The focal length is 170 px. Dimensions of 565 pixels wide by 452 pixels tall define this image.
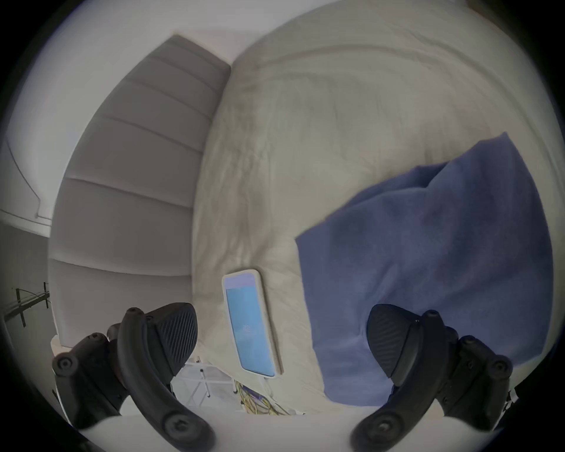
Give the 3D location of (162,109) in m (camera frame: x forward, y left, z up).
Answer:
(0.297, 0.322, 0.317)

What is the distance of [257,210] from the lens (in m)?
0.25

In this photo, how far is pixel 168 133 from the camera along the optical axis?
1.040 ft

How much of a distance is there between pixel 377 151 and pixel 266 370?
1.079ft

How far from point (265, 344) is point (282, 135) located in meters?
0.32

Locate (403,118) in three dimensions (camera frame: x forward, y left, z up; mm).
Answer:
(129, -135, 122)

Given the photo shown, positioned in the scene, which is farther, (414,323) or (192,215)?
(192,215)

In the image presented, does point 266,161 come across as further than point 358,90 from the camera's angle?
Yes

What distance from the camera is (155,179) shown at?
0.29m

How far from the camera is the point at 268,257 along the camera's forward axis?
0.730 ft

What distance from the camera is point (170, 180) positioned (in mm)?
325

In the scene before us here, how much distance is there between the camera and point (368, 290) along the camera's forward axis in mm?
138

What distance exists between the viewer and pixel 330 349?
5.94 inches

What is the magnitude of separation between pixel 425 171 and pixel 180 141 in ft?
1.62

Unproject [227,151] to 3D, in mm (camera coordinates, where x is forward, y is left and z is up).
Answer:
(351, 129, 176)

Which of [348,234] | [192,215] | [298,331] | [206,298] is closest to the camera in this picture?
[348,234]

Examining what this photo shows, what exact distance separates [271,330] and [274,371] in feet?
0.23

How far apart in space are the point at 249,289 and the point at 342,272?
5.71 inches

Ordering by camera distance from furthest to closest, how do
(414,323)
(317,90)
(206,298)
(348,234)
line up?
(206,298) > (317,90) > (348,234) > (414,323)

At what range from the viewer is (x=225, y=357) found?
0.26 metres

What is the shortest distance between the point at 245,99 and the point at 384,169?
0.41m

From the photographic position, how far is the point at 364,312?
0.14 metres

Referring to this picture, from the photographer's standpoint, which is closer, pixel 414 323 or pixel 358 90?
pixel 414 323
